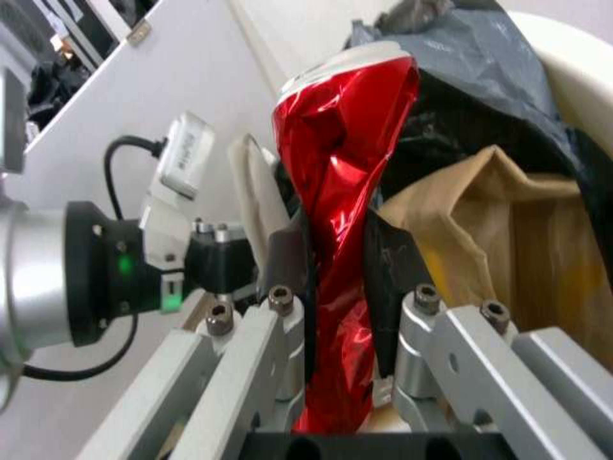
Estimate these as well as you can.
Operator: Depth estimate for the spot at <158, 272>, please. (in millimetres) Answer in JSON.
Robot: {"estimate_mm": 200}
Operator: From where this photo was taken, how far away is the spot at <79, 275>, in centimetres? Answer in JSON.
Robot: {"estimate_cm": 17.6}
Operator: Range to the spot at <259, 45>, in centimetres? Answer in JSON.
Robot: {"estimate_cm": 70.5}
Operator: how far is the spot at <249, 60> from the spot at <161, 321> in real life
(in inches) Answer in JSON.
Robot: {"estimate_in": 19.1}
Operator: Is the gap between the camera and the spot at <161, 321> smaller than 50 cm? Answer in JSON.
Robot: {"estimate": false}
